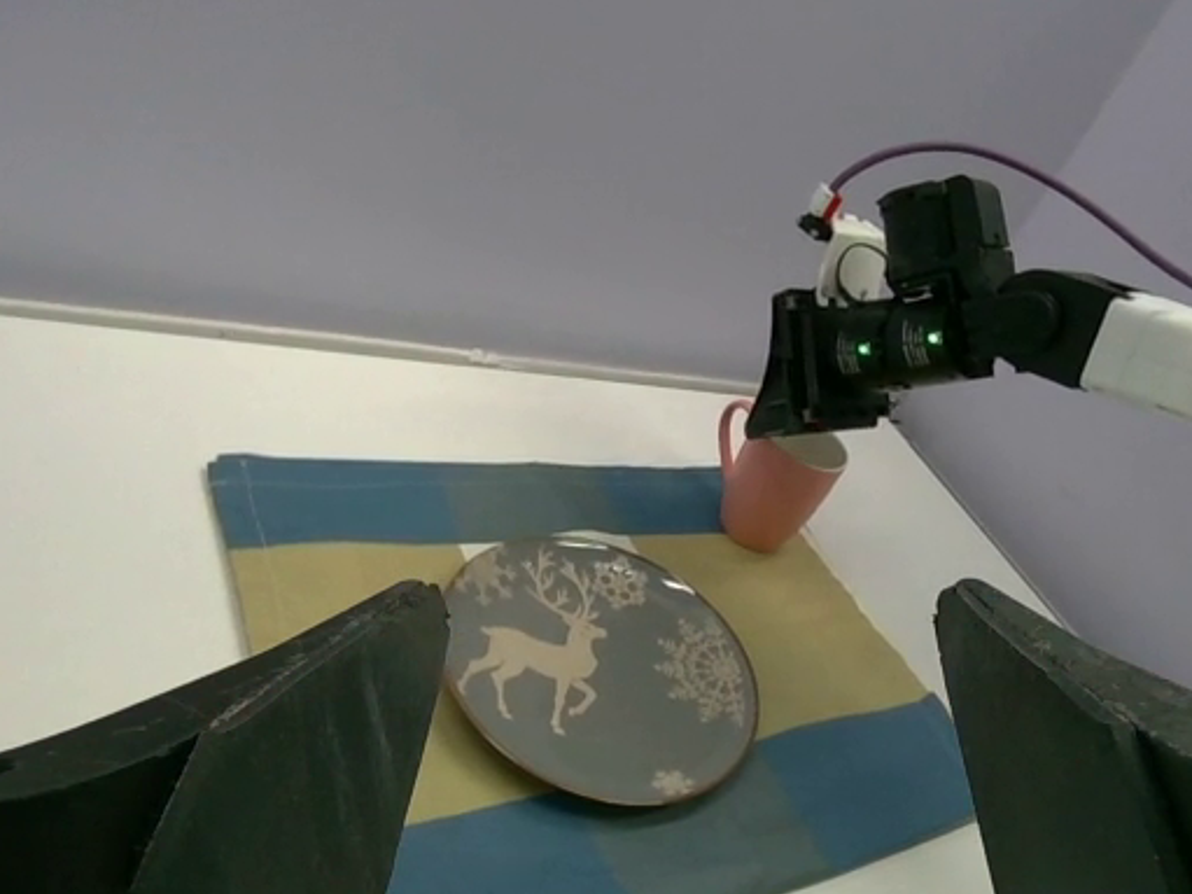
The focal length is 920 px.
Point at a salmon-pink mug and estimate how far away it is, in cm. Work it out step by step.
Location: (775, 479)
Edge pixels: (722, 465), (820, 503)
Span in the image = √((820 - 722)² + (503 - 465)²) = 105 px
Real span ≈ 8.9 cm
Distance = focal length · real span / span in the image = 920 · 8.9 / 105 = 78.0 cm
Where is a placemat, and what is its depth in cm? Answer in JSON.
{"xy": [521, 881], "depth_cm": 45.5}
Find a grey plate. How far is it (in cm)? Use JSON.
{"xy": [593, 666], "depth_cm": 58.0}
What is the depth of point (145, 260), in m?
0.653
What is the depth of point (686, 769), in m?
0.542
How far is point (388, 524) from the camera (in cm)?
60.3
